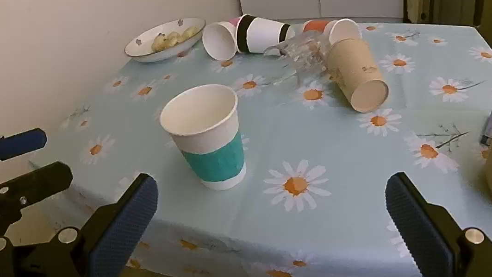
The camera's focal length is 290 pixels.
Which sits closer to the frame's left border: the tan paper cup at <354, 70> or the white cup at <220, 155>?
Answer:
The white cup
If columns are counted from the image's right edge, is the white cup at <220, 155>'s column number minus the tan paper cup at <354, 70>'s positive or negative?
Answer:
Positive
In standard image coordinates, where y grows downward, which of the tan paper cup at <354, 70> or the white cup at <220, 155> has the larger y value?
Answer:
The white cup
